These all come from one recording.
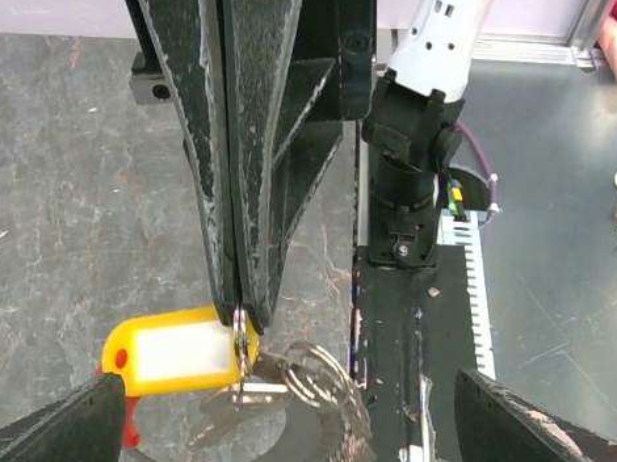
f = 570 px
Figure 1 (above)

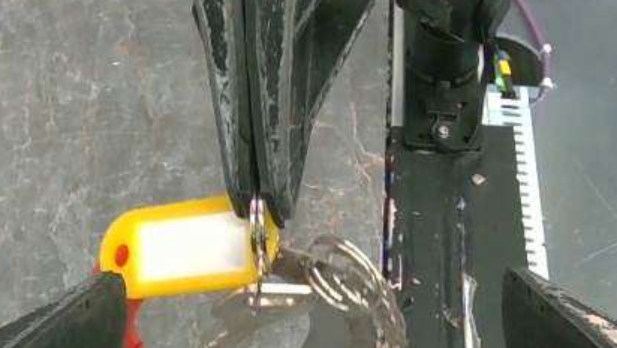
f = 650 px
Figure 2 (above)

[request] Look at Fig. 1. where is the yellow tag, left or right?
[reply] Left
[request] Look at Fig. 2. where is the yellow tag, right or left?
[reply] Left
